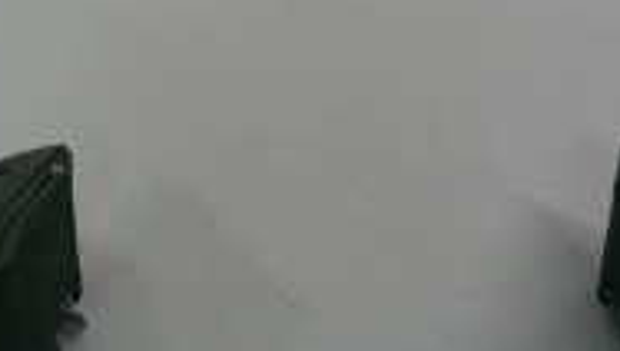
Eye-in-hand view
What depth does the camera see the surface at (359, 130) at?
Its depth is about 119 millimeters.
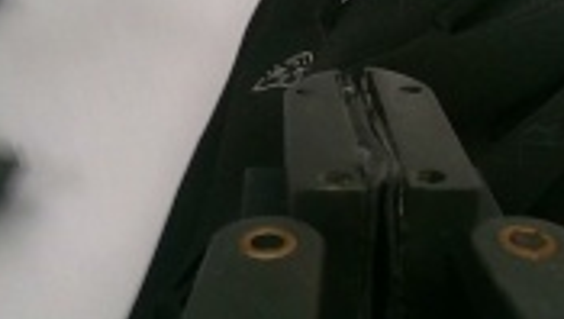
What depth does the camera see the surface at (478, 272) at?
Its depth is about 69 millimeters.
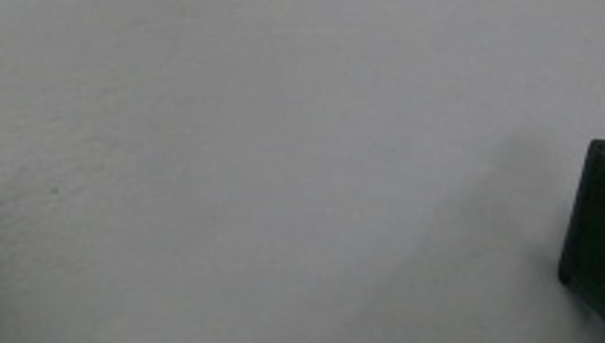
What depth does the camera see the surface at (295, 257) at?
Its depth is about 101 millimeters.
